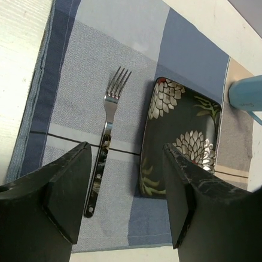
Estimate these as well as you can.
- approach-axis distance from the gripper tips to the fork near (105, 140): 108 mm.
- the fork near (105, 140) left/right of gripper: Left.
